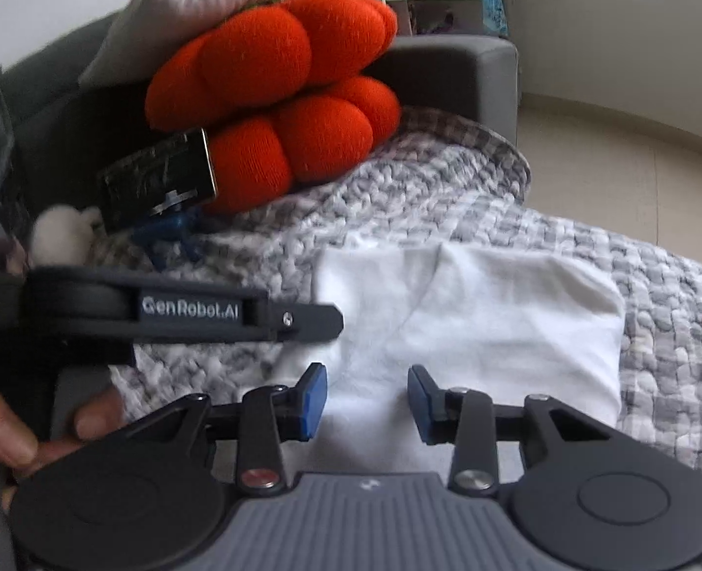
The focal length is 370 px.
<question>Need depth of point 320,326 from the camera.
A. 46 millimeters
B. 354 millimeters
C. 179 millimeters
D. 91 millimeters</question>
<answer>C.</answer>
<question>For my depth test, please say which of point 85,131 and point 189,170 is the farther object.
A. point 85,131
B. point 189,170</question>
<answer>A.</answer>
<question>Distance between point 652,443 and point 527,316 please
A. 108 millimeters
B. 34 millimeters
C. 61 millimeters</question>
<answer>A.</answer>
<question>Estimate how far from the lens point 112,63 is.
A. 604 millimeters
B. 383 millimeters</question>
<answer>B.</answer>
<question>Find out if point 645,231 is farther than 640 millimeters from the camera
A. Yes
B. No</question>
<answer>A.</answer>
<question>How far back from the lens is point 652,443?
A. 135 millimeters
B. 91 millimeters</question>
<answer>A.</answer>
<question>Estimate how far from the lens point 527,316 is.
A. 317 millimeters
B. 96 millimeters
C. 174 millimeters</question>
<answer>C.</answer>
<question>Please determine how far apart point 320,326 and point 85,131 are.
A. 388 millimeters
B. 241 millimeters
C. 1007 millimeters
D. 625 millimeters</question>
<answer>D.</answer>
